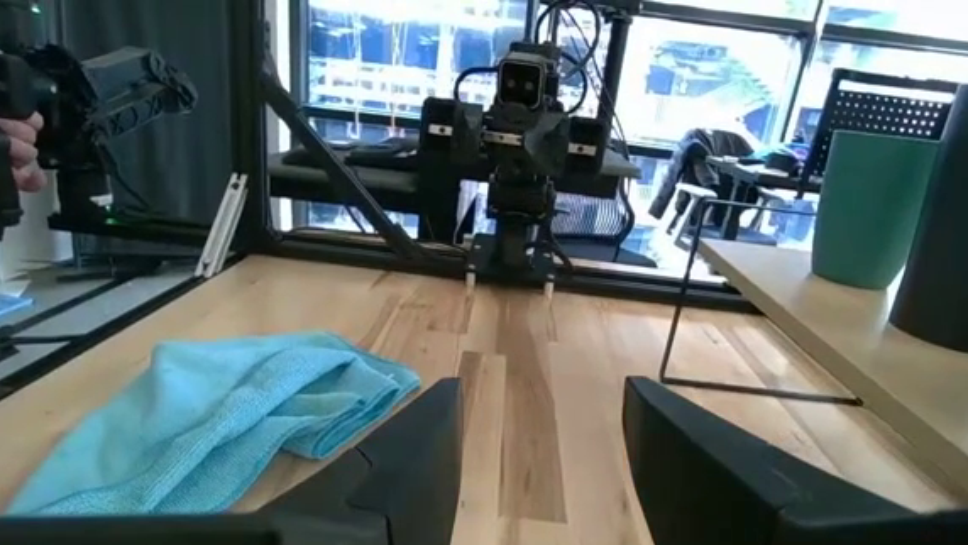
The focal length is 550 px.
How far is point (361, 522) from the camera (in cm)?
5.4
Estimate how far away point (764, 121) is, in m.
3.650
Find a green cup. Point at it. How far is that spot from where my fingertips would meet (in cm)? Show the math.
Where the fingertips would meet: at (551, 398), depth ≈ 10.9 cm
Green cup: at (877, 178), depth ≈ 36.1 cm
Forward = object depth - fingertip depth = 36.1 - 10.9 = 25.2 cm
Right of the fingertips ≈ 24.1 cm
Down from the fingertips ≈ -10.3 cm
Distance = √(forward² + right² + down²) = √(25.2² + 24.1² + (-10.3)²) = 36.4 cm
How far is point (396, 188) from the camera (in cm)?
109.2
